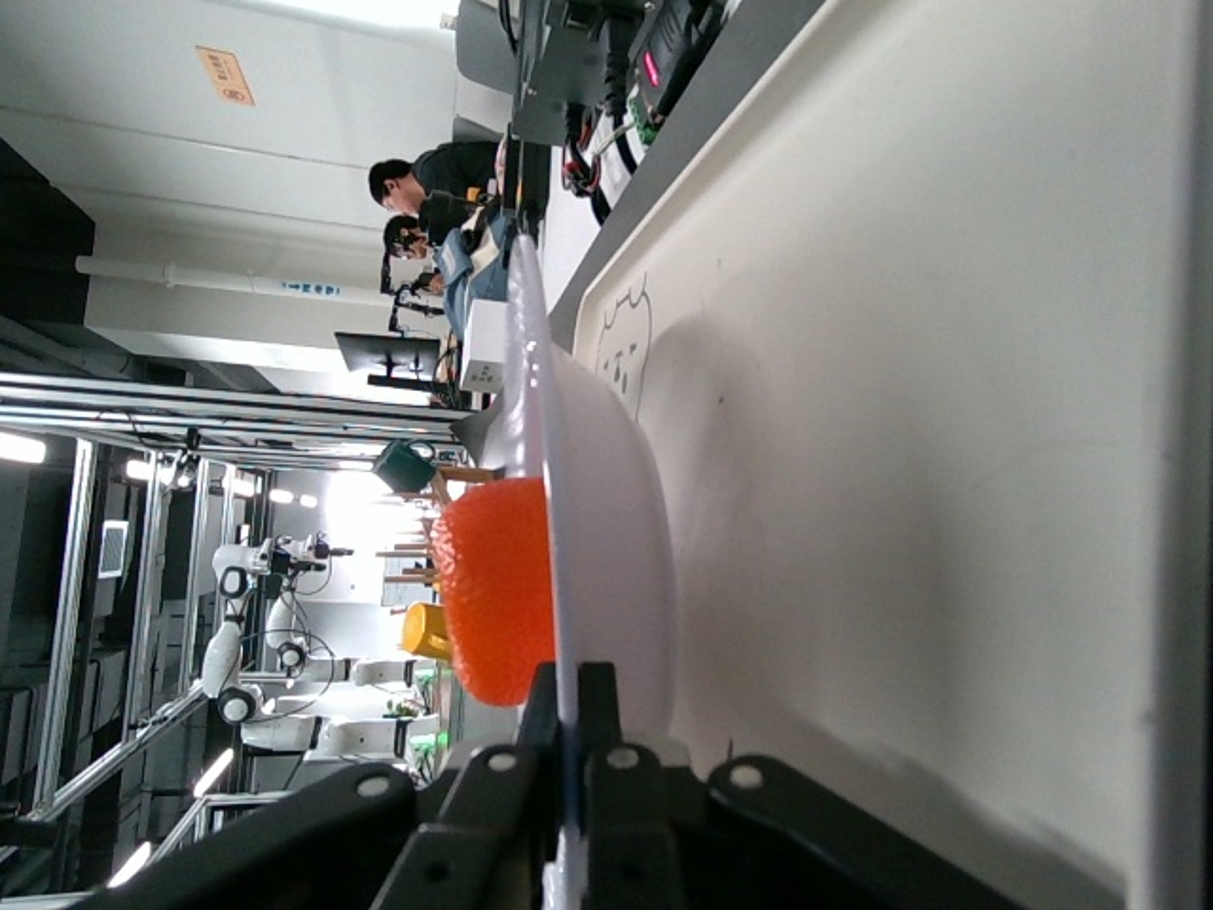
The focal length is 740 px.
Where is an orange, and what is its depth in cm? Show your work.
Pixel: (489, 535)
Opposite edges: (486, 483), (501, 705)
Apparent size = √((501 − 486)² + (705 − 483)²) = 223 px
Actual size ≈ 6.1 cm
Distance = focal length × actual size ÷ apparent size = 740 × 6.1 ÷ 223 = 20.2 cm
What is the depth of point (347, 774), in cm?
11.5
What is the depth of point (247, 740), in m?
2.364
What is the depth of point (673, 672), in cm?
17.6
